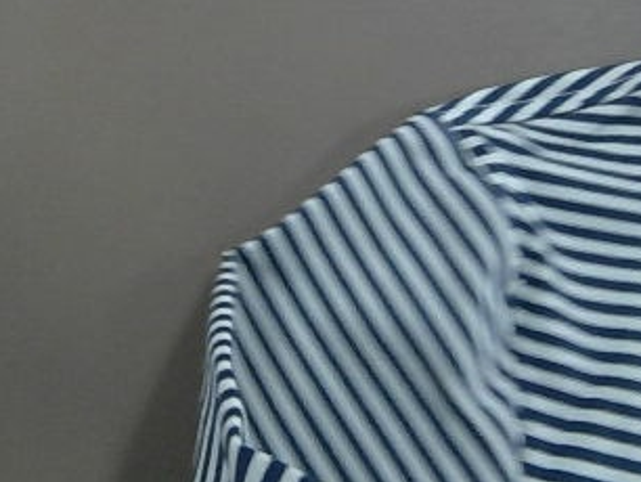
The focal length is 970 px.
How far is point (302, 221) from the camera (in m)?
0.250
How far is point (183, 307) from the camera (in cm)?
24.6
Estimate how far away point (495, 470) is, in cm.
22.4
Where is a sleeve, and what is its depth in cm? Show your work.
Pixel: (361, 439)
Edge pixels: (206, 368), (511, 388)
Apparent size = sqrt((511 - 206)**2 + (388 - 368)**2) = 306 px
Physical size ~ 7.3 cm
Depth = focal length * physical size / apparent size = 970 * 7.3 / 306 = 23.1 cm
